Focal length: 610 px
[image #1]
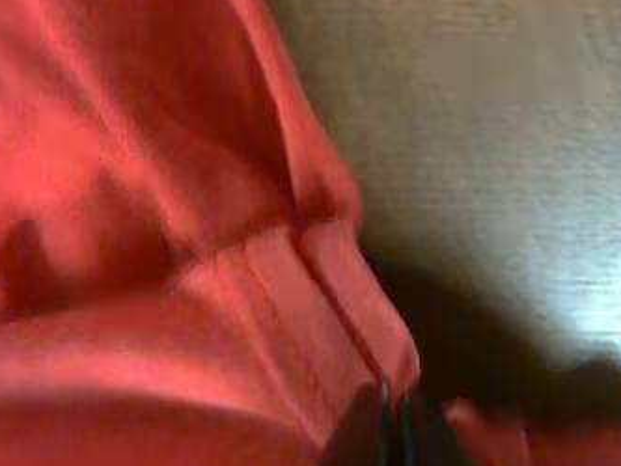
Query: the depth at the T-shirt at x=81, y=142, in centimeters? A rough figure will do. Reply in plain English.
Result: From the viewpoint of this photo, the T-shirt at x=81, y=142 is 12cm away.
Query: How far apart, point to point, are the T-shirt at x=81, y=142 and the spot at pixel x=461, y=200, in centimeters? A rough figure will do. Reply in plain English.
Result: The distance from the T-shirt at x=81, y=142 to the spot at pixel x=461, y=200 is 8cm.
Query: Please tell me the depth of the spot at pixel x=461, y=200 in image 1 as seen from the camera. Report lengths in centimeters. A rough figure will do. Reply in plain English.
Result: The spot at pixel x=461, y=200 in image 1 appears at a camera distance of 12cm.
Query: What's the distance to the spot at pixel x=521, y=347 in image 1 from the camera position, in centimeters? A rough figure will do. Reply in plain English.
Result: The estimated depth of the spot at pixel x=521, y=347 in image 1 from the camera is 13cm.
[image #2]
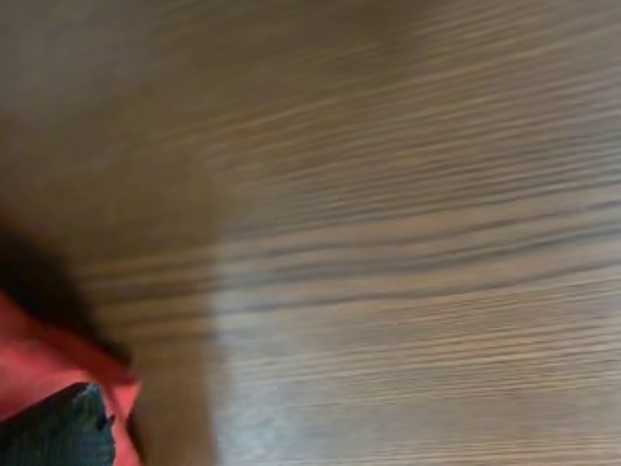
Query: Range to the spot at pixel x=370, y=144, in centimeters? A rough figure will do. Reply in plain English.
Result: The camera depth at the spot at pixel x=370, y=144 is 18cm.
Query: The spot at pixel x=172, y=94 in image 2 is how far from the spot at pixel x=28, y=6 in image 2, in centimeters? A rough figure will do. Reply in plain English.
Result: The estimated distance from the spot at pixel x=172, y=94 in image 2 to the spot at pixel x=28, y=6 in image 2 is 5cm.
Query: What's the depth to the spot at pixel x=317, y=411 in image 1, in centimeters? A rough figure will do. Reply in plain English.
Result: From the look of it, the spot at pixel x=317, y=411 in image 1 is 12cm from the camera.
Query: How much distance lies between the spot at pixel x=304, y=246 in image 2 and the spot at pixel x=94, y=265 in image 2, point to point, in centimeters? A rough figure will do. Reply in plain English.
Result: Measured point to point, the spot at pixel x=304, y=246 in image 2 and the spot at pixel x=94, y=265 in image 2 are 9cm apart.
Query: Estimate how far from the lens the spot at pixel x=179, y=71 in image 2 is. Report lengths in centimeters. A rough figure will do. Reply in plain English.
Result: In camera coordinates, the spot at pixel x=179, y=71 in image 2 has a depth of 19cm.
